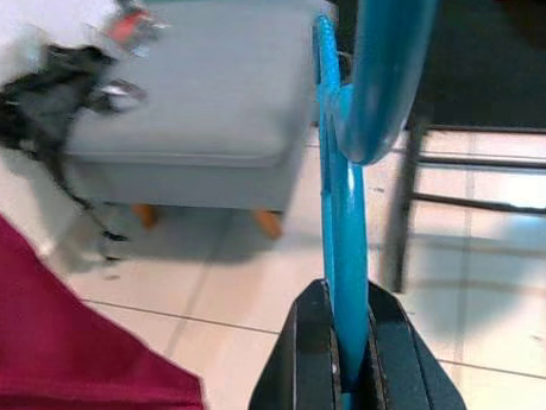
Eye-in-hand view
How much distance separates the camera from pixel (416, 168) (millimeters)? 890 millimeters
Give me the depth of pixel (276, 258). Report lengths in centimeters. 106.6 centimeters
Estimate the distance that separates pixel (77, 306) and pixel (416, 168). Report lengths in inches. 30.7 inches
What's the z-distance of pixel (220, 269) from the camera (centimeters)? 107.7 centimeters
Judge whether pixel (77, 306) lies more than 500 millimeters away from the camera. No
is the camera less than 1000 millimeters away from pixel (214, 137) Yes
